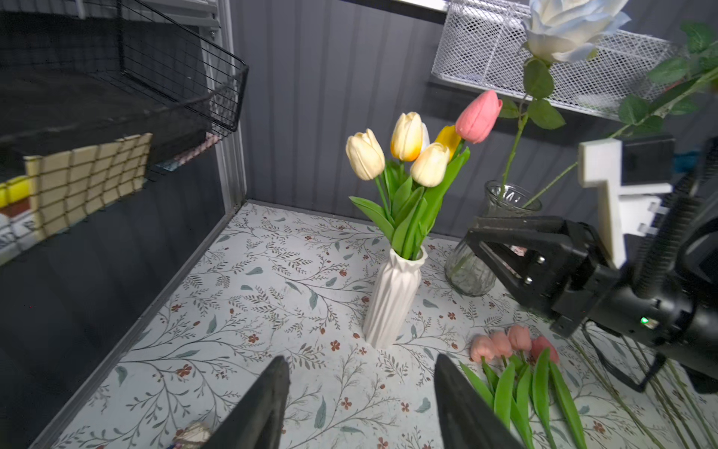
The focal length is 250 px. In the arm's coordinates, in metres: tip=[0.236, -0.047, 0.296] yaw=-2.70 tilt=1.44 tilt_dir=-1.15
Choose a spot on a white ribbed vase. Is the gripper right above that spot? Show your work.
White ribbed vase: at (400, 272)
Going straight down, the gripper lands: below the image
Gap right in the image ≈ 0.075 m
Gap up in the image ≈ 0.186 m
Image right, in the arm's axes = (cos(yaw), sin(yaw)) = (cos(-2.70), sin(-2.70)) = (-0.904, -0.427)
Image up, in the arm's axes = (-sin(yaw), cos(yaw)) = (0.427, -0.904)
Move = gap right * image right + gap up * image up = 0.075 * (-0.904, -0.427) + 0.186 * (0.427, -0.904) = (0.012, -0.200) m
Goal = tip + move = (0.236, -0.047) + (0.012, -0.200) = (0.248, -0.247) m
Distance to move = sqrt(0.012^2 + (-0.200)^2) = 0.200 m
Lined up (within 0.02 m)? 0.200 >= 0.02, so no
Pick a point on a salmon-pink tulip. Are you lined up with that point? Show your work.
Salmon-pink tulip: at (477, 119)
Going straight down, the gripper lands: below the image
Gap right in the image ≈ 0.105 m
Gap up in the image ≈ 0.197 m
Image right, in the arm's axes = (cos(yaw), sin(yaw)) = (cos(-2.70), sin(-2.70)) = (-0.904, -0.427)
Image up, in the arm's axes = (-sin(yaw), cos(yaw)) = (0.427, -0.904)
Move = gap right * image right + gap up * image up = 0.105 * (-0.904, -0.427) + 0.197 * (0.427, -0.904) = (-0.011, -0.223) m
Goal = tip + move = (0.236, -0.047) + (-0.011, -0.223) = (0.225, -0.270) m
Distance to move = sqrt((-0.011)^2 + (-0.223)^2) = 0.223 m
Lined up (within 0.02 m)? 0.223 >= 0.02, so no
